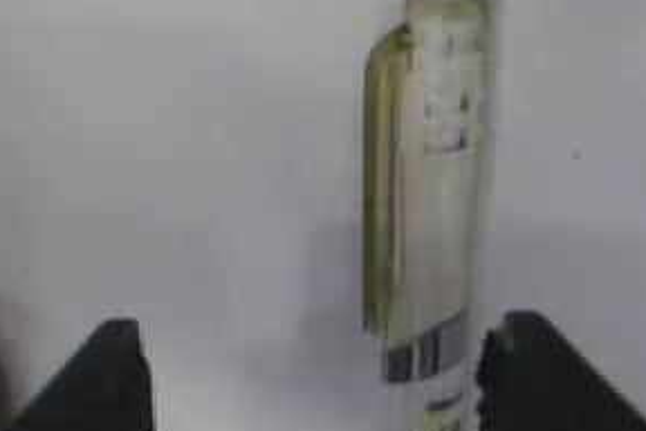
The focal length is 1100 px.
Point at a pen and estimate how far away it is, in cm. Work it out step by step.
Position in the image: (427, 272)
Edges: (362, 299), (469, 306)
Size in the image = √((469 - 362)² + (306 - 299)²) = 107 px
Actual size ≈ 1.5 cm
Distance = focal length × actual size / size in the image = 1100 × 1.5 / 107 = 15.4 cm
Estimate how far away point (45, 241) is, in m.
0.166
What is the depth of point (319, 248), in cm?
15.6
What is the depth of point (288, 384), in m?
0.163
